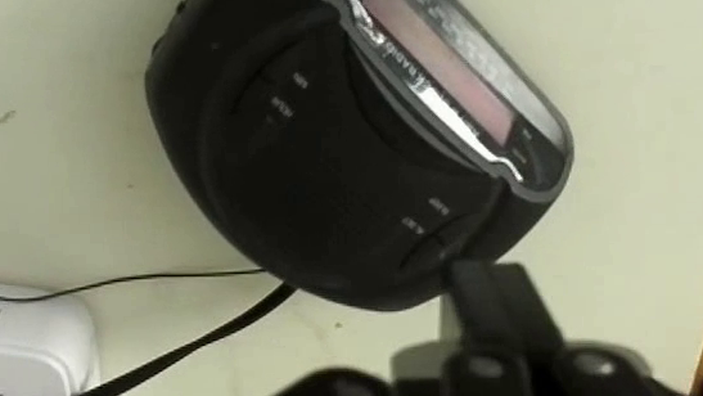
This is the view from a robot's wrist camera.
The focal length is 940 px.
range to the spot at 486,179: 30.5 centimetres
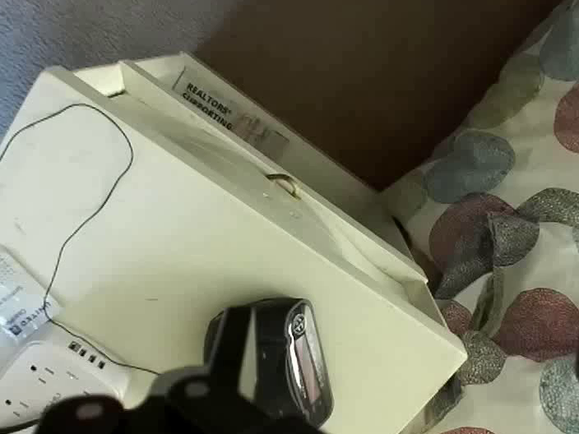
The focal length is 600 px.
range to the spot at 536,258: 79.5 centimetres
